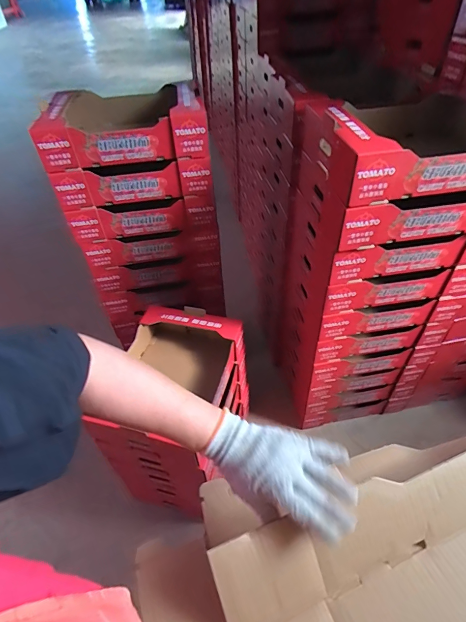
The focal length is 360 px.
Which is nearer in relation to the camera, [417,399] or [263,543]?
[263,543]

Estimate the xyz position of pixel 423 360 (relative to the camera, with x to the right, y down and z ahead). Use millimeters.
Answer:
(602, 158, 1141)

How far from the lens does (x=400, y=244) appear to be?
78.4 cm

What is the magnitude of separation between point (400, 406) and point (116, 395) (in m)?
1.278

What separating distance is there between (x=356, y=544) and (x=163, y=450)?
0.562m

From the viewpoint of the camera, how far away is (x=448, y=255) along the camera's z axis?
2.731 ft

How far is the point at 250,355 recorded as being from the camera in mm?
1628

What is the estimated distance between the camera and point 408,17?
3.411 ft

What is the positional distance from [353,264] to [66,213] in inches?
28.43

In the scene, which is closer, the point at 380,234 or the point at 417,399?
the point at 380,234

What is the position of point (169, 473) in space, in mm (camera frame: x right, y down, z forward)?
(-166, 426, 947)

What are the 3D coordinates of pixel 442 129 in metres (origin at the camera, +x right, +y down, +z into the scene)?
(0.515, -0.448, 0.890)

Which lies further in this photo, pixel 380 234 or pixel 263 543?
pixel 380 234

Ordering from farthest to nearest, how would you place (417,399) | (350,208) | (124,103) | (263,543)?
(417,399), (124,103), (350,208), (263,543)

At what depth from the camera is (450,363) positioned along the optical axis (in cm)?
118.7

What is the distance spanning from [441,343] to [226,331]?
0.650 meters

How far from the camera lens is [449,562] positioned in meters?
0.391

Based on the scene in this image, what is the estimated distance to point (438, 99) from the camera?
0.843 m

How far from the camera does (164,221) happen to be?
1.005 metres

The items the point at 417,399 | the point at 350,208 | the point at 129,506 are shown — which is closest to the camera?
the point at 350,208

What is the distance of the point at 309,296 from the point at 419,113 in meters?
0.518

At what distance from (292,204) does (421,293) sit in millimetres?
415

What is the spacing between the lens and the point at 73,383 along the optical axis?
0.297 metres
